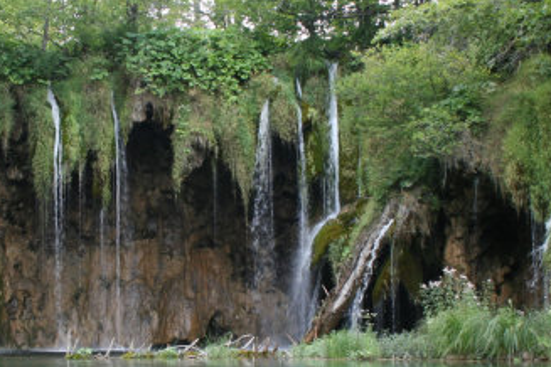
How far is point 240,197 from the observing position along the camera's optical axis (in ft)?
74.3

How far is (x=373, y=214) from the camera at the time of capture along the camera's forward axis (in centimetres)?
1720

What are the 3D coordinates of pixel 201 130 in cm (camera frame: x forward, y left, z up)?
(2114, 204, 144)

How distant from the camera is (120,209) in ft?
73.7

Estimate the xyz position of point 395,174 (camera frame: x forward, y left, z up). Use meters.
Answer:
(17.17, -2.61, 0.19)

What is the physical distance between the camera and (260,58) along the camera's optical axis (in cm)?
2244

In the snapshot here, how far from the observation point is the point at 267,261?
22637 millimetres

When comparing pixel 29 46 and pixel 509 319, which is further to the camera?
pixel 29 46

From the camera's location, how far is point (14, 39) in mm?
23535

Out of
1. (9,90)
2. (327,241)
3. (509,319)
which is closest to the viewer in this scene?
(509,319)

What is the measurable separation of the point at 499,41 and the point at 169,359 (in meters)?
9.55

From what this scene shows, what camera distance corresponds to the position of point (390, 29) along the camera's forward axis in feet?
56.4

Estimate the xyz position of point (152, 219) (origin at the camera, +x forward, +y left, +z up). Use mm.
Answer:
(23282, 3750, -1104)

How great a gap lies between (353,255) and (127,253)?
9.02 metres

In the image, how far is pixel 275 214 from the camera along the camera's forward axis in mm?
22532

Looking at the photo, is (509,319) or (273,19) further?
(273,19)

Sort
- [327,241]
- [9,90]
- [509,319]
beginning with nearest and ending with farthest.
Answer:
1. [509,319]
2. [327,241]
3. [9,90]

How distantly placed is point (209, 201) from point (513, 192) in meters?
10.3

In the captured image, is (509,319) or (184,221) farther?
(184,221)

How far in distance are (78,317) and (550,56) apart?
14.6 meters

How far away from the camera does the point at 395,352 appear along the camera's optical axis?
12.7 meters

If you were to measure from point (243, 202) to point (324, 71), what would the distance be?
437 cm

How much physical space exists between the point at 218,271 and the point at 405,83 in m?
9.22
